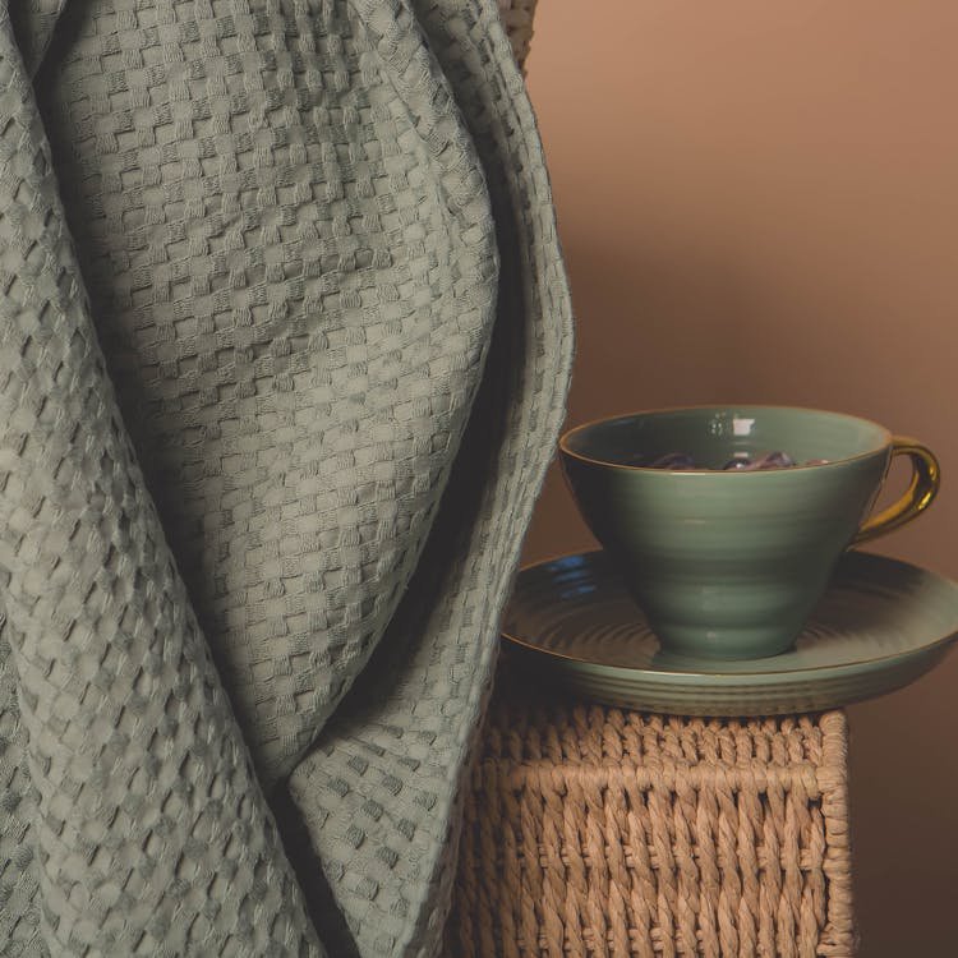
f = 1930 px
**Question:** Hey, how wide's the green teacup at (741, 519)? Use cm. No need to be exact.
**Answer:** 11

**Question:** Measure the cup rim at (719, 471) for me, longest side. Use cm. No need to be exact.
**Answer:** 11

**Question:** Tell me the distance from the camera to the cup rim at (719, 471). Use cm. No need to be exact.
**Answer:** 58

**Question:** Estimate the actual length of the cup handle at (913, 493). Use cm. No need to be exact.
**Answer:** 4

